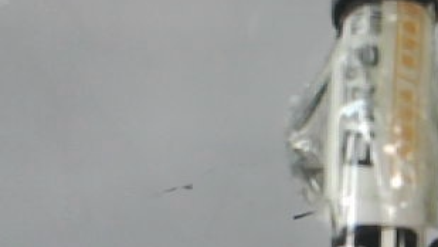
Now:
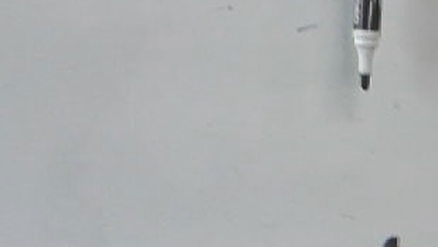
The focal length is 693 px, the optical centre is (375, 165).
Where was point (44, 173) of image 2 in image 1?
out of view
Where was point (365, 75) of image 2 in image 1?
out of view
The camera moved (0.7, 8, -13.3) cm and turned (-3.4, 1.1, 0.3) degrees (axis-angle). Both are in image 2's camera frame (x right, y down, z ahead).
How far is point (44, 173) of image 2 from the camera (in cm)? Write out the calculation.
In image 1: out of view, so can't triangulate
Depth ≈ 38.3 cm
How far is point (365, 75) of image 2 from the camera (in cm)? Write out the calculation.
In image 1: out of view, so can't triangulate
Depth ≈ 36.5 cm
